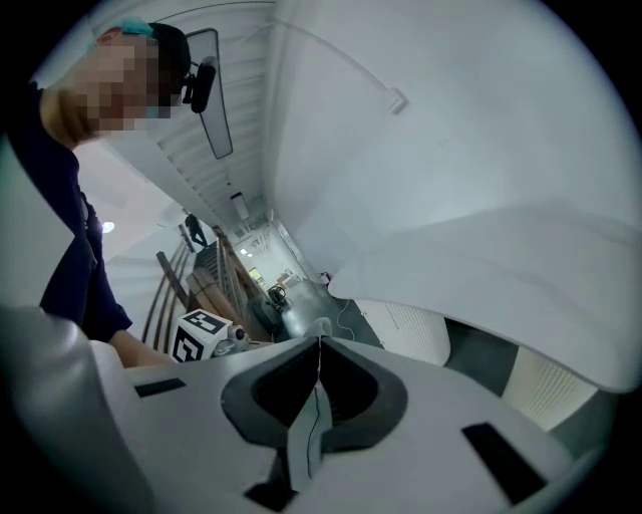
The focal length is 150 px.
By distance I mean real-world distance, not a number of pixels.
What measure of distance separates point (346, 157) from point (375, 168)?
0.207m

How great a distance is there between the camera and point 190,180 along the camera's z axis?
122.1 centimetres

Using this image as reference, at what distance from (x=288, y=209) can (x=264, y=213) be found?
1299 mm

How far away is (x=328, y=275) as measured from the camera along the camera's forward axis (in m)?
2.174

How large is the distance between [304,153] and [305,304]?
7.533 ft

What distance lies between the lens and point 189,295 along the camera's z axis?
212.2 cm

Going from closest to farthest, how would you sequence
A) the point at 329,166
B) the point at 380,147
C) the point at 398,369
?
the point at 398,369
the point at 380,147
the point at 329,166

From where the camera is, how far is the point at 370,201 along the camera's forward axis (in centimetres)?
84.8

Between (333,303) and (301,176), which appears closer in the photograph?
(301,176)

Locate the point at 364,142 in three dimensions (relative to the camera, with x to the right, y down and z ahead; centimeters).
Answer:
(21.0, -58.0, 63.9)

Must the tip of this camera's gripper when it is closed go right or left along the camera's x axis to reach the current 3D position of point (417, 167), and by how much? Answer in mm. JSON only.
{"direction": "right", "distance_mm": 410}

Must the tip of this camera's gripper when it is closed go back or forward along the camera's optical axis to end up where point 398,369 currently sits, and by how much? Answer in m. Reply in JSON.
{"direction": "back", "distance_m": 0.046}

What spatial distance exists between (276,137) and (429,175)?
1371mm

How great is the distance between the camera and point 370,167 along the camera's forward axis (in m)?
0.708

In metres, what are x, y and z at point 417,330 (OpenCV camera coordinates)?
(0.439, 0.339, 0.592)

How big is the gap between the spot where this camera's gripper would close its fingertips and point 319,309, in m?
2.225

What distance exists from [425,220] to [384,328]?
56.0 centimetres

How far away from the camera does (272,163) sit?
156.0 centimetres

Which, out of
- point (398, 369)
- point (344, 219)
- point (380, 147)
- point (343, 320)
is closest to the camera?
point (398, 369)

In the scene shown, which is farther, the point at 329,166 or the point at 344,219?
the point at 344,219

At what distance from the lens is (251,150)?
144.2cm

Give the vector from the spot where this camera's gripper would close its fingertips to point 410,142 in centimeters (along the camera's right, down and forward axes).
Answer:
(36.8, -52.7, 37.4)

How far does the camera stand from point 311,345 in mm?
94

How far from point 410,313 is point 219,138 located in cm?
160.6

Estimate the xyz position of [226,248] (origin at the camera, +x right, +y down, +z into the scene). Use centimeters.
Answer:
(-160.2, -14.8, 226.1)

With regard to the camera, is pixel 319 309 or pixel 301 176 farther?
pixel 319 309

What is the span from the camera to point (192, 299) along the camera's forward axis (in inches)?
80.29
